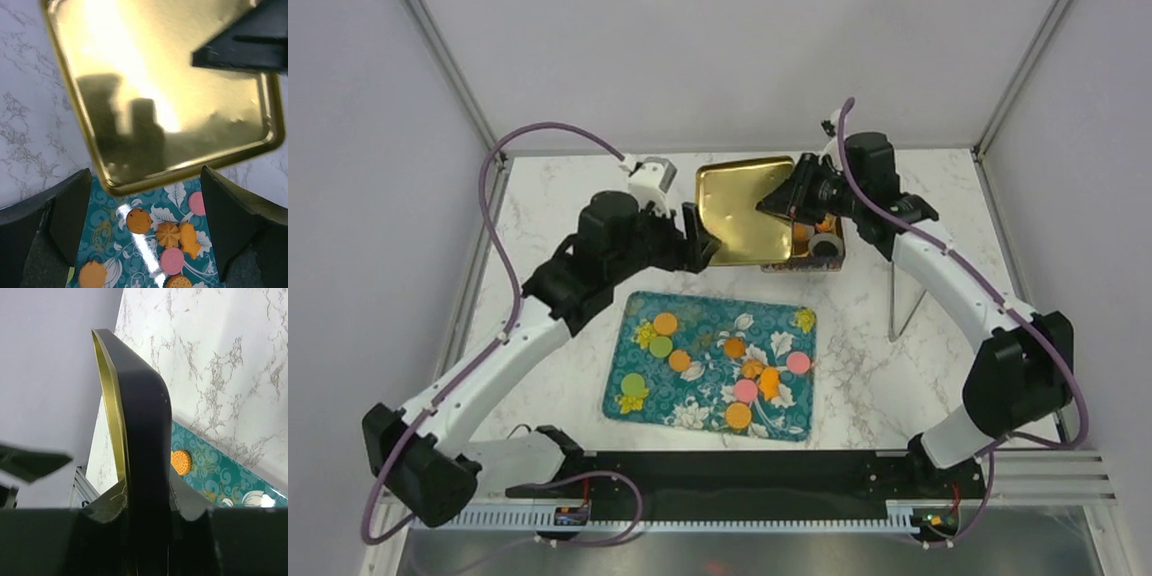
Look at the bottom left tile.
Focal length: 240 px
Along the camera's viewing axis, point (279, 503) is 12 inches out.
Point (51, 356) sits 27 inches from the camera.
Looking at point (154, 562) and point (71, 439), the one further back is point (71, 439).
As for point (118, 368) and point (255, 344), the farther away is point (255, 344).
